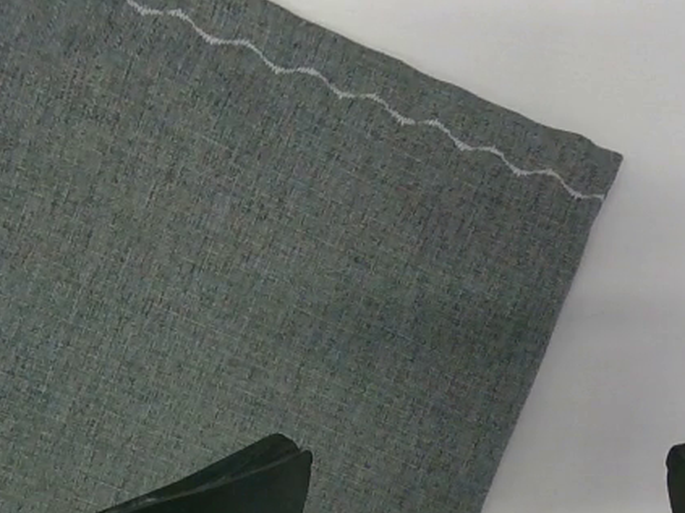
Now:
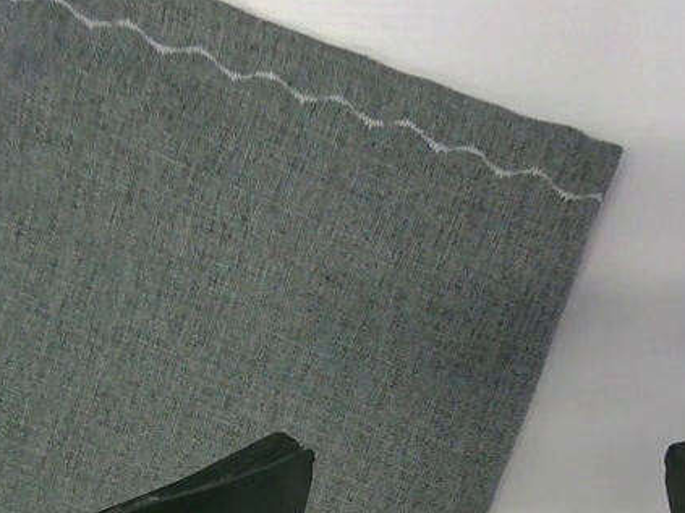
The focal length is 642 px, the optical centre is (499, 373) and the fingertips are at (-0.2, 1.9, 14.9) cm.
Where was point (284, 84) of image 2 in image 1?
[324, 80]
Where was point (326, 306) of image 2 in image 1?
[352, 285]
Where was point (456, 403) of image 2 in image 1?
[471, 376]
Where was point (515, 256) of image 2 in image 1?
[529, 246]
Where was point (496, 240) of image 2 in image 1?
[512, 230]
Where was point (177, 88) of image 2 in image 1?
[224, 76]
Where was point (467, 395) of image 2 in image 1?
[481, 369]
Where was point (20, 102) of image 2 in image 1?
[69, 79]
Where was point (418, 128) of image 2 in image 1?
[445, 128]
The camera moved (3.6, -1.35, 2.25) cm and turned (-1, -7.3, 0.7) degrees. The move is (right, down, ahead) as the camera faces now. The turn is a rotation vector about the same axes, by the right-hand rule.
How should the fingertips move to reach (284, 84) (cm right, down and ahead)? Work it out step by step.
In image 1: (324, 80)
Lens distortion: small
With the camera's turn undone = (324, 80) rotated by (1, 7.3, -0.7) degrees = (405, 76)
Shift in x = 405 - 284 = 121 px
Pixels from centre = 405 - 499 = -94 px
Depth = (focal length * move right - pixels from centre * move ahead) / shift = (642 * 3.6 - (-94) * 2.25) / 121 = (2311.2 - (-211.5)) / 121 = 2522.7 / 121 = 20.8 cm
Right of the camera ≈ -7.1 cm
Down from the camera ≈ -9.5 cm
From the fingertips = (right, down, depth) - fingertips = (-7.1, -9.5, 20.8) - (-0.2, 1.9, 14.9) = (-6.9, -11.4, 5.9) cm
Between the fingers? no
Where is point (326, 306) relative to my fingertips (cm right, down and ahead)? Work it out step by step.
In image 1: (352, 285)
Lens distortion: small
With the camera's turn undone = (352, 285) rotated by (1, 7.3, -0.7) degrees = (435, 277)
Shift in x = 435 - 326 = 109 px
Pixels from centre = 435 - 499 = -64 px
Depth = (focal length * move right - pixels from centre * move ahead) / shift = (642 * 3.6 - (-64) * 2.25) / 109 = (2311.2 - (-144)) / 109 = 2455.2 / 109 = 22.5 cm
Right of the camera = (x - centre x) * depth / focal length = (326 - 499) * 22.5 / 642 = -6.1 cm
Down from the camera = (y - centre y) * depth / focal length = (306 - 373) * 22.5 / 642 = -2.3 cm
From the fingertips = (right, down, depth) - fingertips = (-6.1, -2.3, 22.5) - (-0.2, 1.9, 14.9) = (-5.9, -4.2, 7.6) cm
Between the fingers? no
